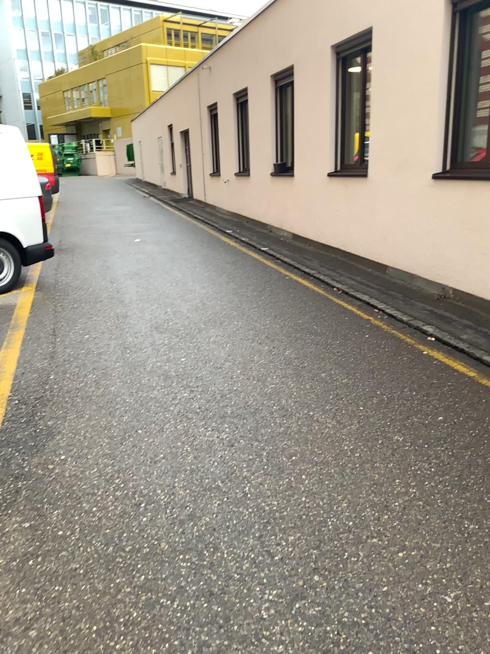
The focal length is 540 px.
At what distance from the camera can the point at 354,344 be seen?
14.9 feet

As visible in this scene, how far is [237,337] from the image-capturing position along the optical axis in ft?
15.5

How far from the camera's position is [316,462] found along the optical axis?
9.24 feet

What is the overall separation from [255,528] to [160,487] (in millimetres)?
539

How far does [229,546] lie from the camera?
220 centimetres

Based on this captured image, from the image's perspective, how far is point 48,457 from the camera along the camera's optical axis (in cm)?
284

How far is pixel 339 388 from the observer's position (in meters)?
3.73

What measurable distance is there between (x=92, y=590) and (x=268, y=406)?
1.71 meters

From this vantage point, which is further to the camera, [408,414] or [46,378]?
[46,378]

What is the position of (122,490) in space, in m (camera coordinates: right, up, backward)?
(-0.58, -0.81, -2.57)

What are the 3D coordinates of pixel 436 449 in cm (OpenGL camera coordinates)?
(104, -70, -294)

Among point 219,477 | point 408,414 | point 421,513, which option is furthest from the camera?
point 408,414

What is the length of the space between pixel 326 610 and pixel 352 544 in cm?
36

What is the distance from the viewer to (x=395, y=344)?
4.53 m

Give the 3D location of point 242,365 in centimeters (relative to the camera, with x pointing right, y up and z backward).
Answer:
(-1, -35, -413)

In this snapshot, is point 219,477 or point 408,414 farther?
point 408,414

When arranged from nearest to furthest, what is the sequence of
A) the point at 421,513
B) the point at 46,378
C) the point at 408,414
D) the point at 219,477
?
the point at 421,513
the point at 219,477
the point at 408,414
the point at 46,378

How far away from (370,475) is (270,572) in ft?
2.77

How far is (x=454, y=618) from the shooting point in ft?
6.12

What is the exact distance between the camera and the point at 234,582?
2018 mm

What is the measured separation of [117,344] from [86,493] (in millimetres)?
2070

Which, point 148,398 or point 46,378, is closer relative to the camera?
point 148,398

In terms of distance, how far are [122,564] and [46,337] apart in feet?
9.61
